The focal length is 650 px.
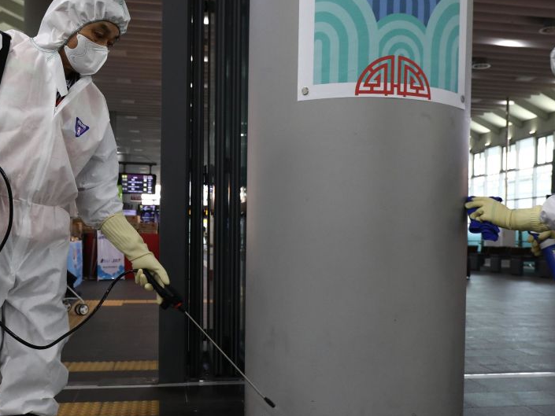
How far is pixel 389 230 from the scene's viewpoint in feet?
7.87

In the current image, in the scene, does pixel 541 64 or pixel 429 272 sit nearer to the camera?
pixel 429 272

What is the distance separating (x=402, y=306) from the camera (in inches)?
94.5

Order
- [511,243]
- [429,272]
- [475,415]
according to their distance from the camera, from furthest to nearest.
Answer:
[511,243] > [475,415] > [429,272]

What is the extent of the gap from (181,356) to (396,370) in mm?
2011

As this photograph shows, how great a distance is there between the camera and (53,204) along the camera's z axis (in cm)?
217

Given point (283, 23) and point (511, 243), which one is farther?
point (511, 243)

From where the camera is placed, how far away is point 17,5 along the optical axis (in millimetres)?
16506

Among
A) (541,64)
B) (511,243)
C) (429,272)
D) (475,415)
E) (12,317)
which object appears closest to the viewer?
(12,317)

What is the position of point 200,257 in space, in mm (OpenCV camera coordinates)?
(-508, 329, 4256)

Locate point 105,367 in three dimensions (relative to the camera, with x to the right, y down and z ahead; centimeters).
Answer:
(-124, 116, 465)

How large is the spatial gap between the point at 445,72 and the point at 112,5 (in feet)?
4.07

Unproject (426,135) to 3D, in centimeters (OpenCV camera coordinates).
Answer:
(56, -27, 244)

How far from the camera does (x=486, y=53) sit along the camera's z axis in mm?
13254

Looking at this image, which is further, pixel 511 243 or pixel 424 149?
pixel 511 243

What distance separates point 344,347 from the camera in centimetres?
239

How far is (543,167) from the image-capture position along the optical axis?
23836 millimetres

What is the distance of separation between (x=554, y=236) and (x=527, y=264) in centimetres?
1553

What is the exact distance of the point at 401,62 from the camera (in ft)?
7.87

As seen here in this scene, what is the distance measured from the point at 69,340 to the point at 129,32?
7.23m

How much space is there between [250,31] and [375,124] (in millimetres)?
731

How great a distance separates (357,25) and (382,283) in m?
0.95

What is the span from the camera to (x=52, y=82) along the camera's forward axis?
2145mm
